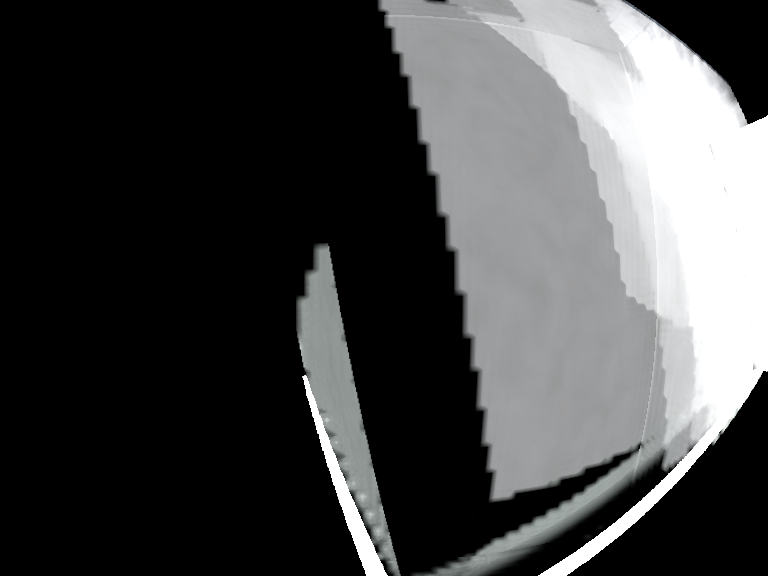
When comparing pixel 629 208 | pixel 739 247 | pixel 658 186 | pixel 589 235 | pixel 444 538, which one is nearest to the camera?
pixel 444 538

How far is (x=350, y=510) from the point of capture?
86.08 inches

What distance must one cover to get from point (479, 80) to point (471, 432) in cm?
149.2

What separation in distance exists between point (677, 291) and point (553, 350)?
3.911ft

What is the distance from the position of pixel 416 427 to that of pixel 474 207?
81.3 cm

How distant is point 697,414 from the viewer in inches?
62.08

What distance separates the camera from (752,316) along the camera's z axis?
6.655ft

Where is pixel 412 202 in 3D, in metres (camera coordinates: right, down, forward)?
(0.099, -0.298, 1.183)

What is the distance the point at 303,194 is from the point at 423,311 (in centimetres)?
91.7

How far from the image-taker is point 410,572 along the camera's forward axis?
99.5 cm

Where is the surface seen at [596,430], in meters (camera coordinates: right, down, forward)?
(0.968, 0.649, 1.288)

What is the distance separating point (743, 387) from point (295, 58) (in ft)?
13.900

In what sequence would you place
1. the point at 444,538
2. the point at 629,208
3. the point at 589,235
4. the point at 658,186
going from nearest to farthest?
the point at 444,538 → the point at 589,235 → the point at 629,208 → the point at 658,186

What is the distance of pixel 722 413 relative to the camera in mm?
1713

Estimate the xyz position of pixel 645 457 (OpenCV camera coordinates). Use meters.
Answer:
(1.445, 0.937, 1.378)

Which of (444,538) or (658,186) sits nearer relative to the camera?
(444,538)

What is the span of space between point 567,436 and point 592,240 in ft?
2.912

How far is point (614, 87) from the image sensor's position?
173.1cm

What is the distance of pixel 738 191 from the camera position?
6.590ft

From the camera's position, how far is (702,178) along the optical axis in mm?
1984

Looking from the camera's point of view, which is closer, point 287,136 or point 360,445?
point 360,445

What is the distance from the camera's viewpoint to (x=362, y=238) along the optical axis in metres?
1.118

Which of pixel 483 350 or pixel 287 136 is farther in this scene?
pixel 287 136
